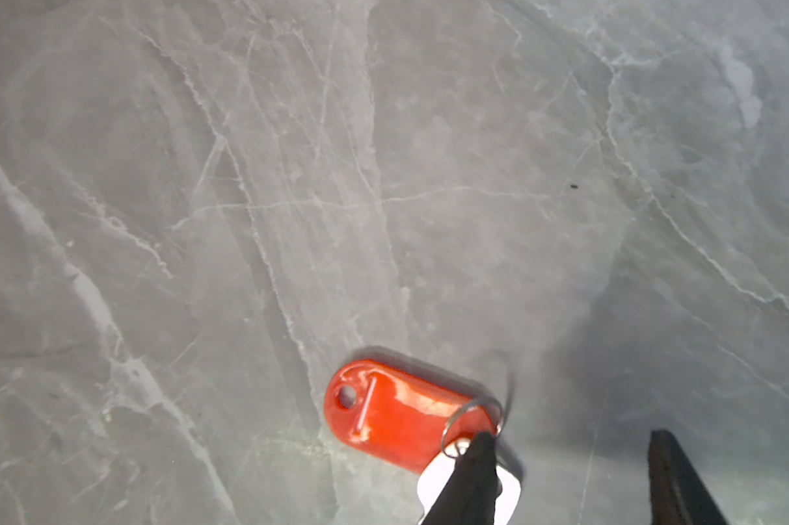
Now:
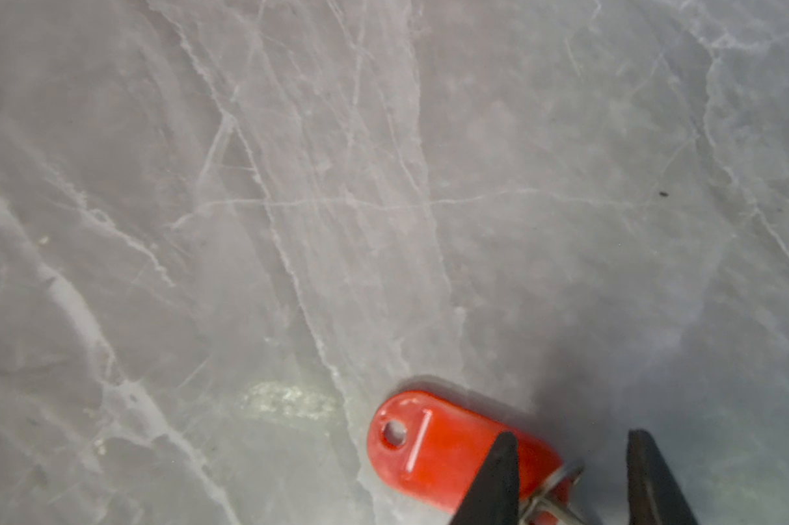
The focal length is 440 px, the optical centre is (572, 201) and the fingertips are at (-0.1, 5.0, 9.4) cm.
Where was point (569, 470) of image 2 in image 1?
[495, 424]
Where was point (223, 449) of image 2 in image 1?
[207, 414]
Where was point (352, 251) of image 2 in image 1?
[317, 243]
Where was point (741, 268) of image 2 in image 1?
[641, 246]
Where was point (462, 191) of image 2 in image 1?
[408, 190]
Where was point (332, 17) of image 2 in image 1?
[305, 55]
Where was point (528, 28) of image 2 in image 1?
[462, 56]
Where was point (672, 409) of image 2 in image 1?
[584, 368]
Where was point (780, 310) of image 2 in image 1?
[674, 280]
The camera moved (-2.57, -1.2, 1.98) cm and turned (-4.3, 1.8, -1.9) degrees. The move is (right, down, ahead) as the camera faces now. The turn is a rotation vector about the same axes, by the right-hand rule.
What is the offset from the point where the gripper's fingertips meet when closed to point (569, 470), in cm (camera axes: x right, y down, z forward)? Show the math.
Same point in image 1: (495, 424)
Lens distortion: small
Corrected for the turn = (495, 424) rotated by (4.3, -1.8, 1.9) degrees = (477, 382)
Shift in x = 477 - 569 = -92 px
Pixels from centre = 477 - 572 = -95 px
Depth = (focal length * move right - pixels from centre * move ahead) / shift = (440 * (-2.57) - (-95) * 1.98) / (-92) = (-1130.8 - (-188.1)) / (-92) = -942.7 / (-92) = 10.2 cm
Right of the camera ~ -0.1 cm
Down from the camera ~ 5.9 cm
Offset = (right, down, depth) - fingertips = (-0.1, 5.9, 10.2) - (-0.1, 5.0, 9.4) = (0.0, 0.9, 0.8) cm
Between the fingers? maybe
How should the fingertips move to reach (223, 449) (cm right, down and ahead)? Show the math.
Same point in image 1: (207, 414)
Lens distortion: small
Corrected for the turn = (207, 414) rotated by (4.3, -1.8, 1.9) degrees = (189, 367)
Shift in y = 367 - 449 = -82 px
Pixels from centre = 367 - 201 = 166 px
Depth = (focal length * move down - pixels from centre * move ahead) / shift = (440 * (-1.2) - 166 * 1.98) / (-82) = (-528 - 328.68) / (-82) = -856.68 / (-82) = 10.4 cm
Right of the camera ~ -8.2 cm
Down from the camera ~ 5.5 cm
Offset = (right, down, depth) - fingertips = (-8.2, 5.5, 10.4) - (-0.1, 5.0, 9.4) = (-8.1, 0.5, 1.0) cm
Between the fingers? no
